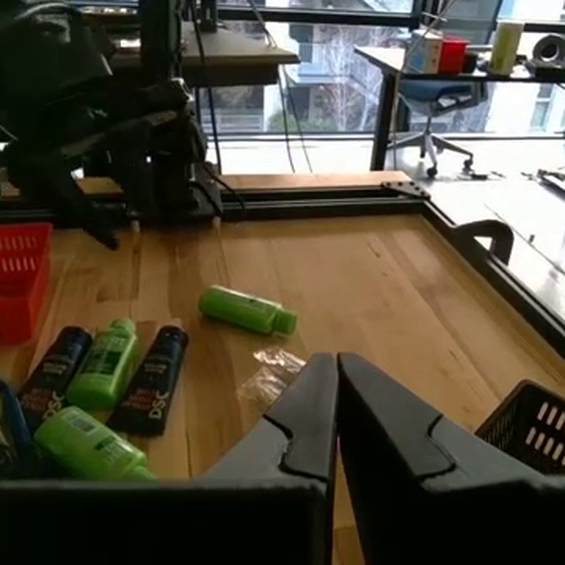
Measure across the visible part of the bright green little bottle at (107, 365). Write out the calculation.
Physical size ≈ 3.9 cm
Edge pixels: (88, 354), (129, 377)
Size in pixels = √((129 − 88)² + (377 − 354)²) = 47 px
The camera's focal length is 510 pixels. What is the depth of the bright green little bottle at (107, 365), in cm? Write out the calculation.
Distance from the camera = focal length × physical size ÷ size in pixels = 510 × 3.9 ÷ 47 = 42.3 cm
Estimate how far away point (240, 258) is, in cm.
62.9
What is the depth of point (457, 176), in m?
3.451
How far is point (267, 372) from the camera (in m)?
0.448
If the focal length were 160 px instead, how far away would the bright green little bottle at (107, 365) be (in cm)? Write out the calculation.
Distance from the camera = focal length × physical size ÷ size in pixels = 160 × 3.9 ÷ 47 = 13.3 cm
